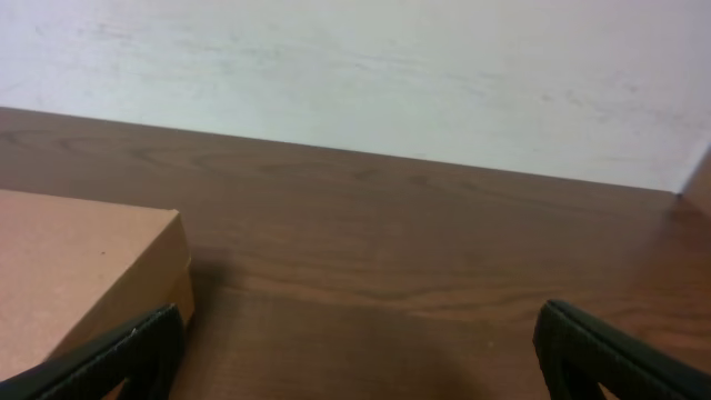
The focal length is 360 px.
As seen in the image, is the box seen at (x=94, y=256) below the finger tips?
no
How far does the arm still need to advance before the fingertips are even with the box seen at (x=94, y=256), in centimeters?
roughly 9.3cm
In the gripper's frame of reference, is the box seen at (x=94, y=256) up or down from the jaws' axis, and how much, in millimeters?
down 40mm
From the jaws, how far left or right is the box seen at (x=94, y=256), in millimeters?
left 143mm
